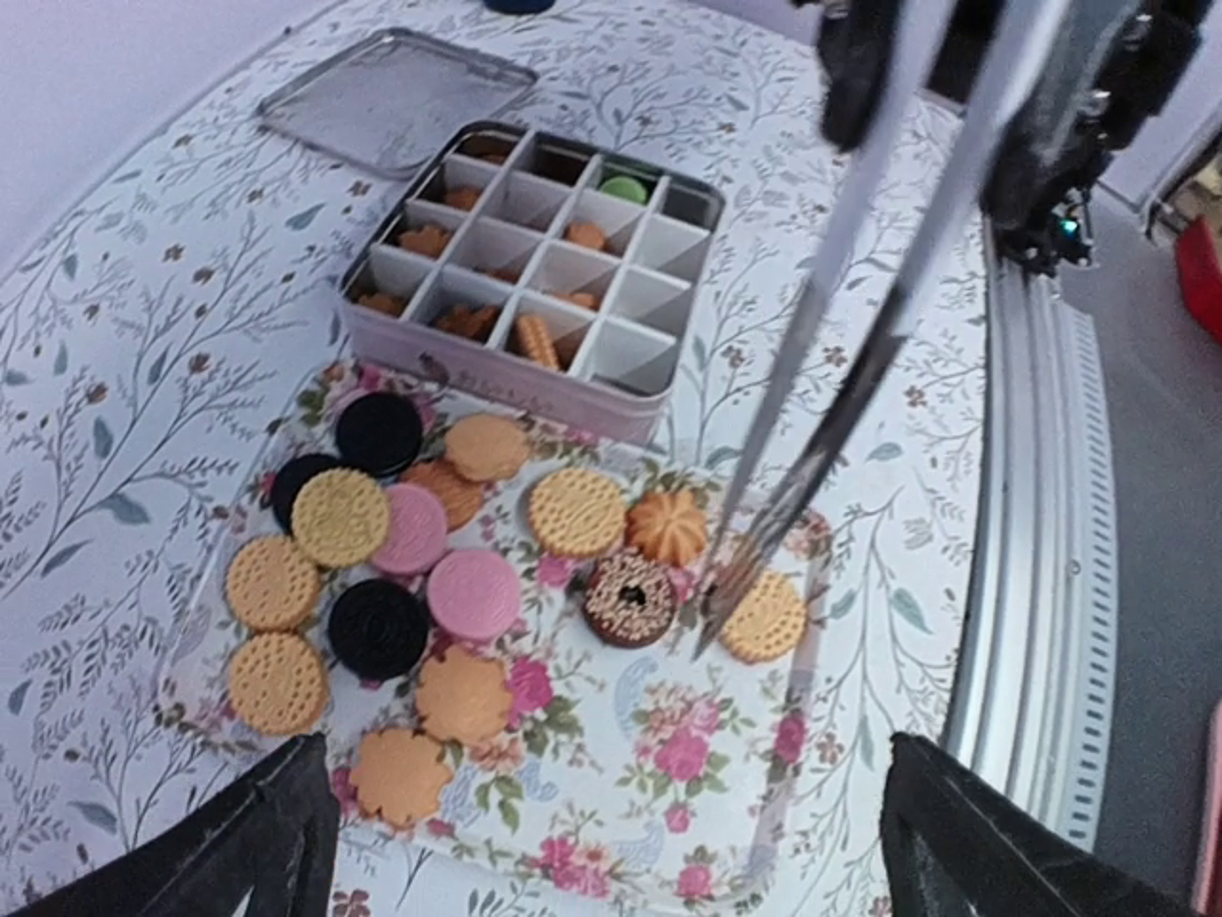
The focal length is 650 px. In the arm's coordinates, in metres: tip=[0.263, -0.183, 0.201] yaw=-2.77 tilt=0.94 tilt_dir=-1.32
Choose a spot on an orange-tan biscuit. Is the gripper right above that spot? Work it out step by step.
Orange-tan biscuit: at (401, 774)
Spot straight below the gripper: (539, 771)
Error right in the picture ~ -0.059 m
Error up in the picture ~ -0.005 m
Picture right, in the arm's axes = (cos(yaw), sin(yaw)) = (cos(-2.77), sin(-2.77)) = (-0.932, -0.363)
Picture up, in the arm's axes = (-sin(yaw), cos(yaw)) = (0.363, -0.932)
Move = error right * picture right + error up * picture up = -0.059 * (-0.932, -0.363) + (-0.005) * (0.363, -0.932) = (0.053, 0.026) m
New position = tip + move = (0.263, -0.183) + (0.053, 0.026) = (0.316, -0.157) m
Length of the move = sqrt(0.053**2 + 0.026**2) = 0.059 m
Lined up (within 0.02 m)? 0.059 >= 0.02, so no
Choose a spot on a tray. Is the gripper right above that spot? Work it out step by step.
Tray: at (621, 348)
Spot straight below the gripper: (539, 771)
Error right in the picture ~ 0.035 m
Error up in the picture ~ 0.208 m
Picture right, in the arm's axes = (cos(yaw), sin(yaw)) = (cos(-2.77), sin(-2.77)) = (-0.932, -0.363)
Picture up, in the arm's axes = (-sin(yaw), cos(yaw)) = (0.363, -0.932)
Move = error right * picture right + error up * picture up = 0.035 * (-0.932, -0.363) + 0.208 * (0.363, -0.932) = (0.043, -0.207) m
New position = tip + move = (0.263, -0.183) + (0.043, -0.207) = (0.306, -0.390) m
Length of the move = sqrt(0.043**2 + (-0.207)**2) = 0.211 m
Lined up (within 0.02 m)? 0.211 >= 0.02, so no
